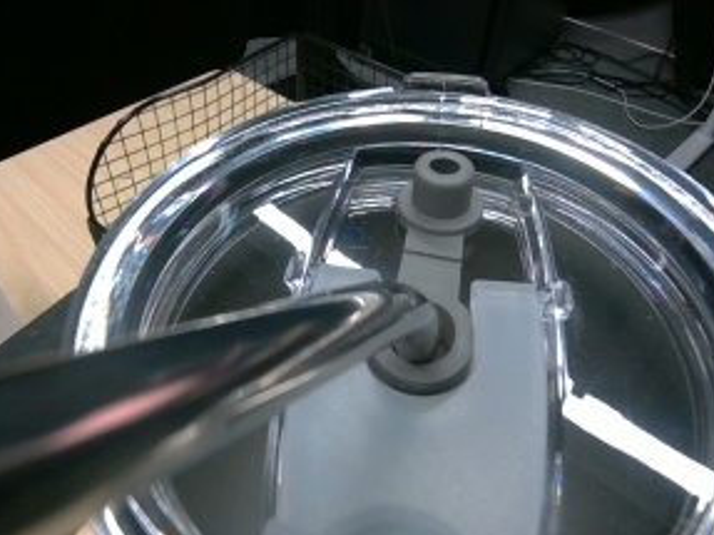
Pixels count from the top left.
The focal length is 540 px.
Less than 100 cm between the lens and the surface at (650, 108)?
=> no
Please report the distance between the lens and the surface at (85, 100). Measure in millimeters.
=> Approximately 1275 mm.
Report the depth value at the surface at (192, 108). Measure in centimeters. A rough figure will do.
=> About 62 cm from the camera.
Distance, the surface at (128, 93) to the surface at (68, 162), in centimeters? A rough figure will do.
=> About 93 cm.
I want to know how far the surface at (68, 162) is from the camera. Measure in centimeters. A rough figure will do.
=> It's roughly 55 cm from the lens.
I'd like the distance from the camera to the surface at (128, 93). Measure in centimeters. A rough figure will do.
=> Around 136 cm.
